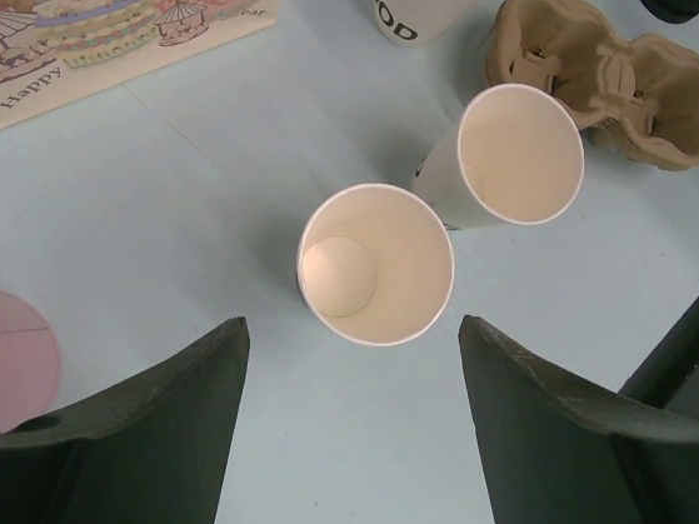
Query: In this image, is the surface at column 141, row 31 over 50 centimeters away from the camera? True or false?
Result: False.
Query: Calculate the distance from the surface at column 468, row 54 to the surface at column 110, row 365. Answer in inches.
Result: It comes to 14.5 inches.
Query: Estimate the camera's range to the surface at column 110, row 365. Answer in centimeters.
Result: It's 32.8 centimeters away.
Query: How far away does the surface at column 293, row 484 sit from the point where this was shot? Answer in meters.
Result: Roughly 0.348 meters.
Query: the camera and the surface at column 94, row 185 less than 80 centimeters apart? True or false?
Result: True.
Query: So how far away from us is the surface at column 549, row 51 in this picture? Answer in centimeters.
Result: The camera is 40.8 centimeters from the surface at column 549, row 51.
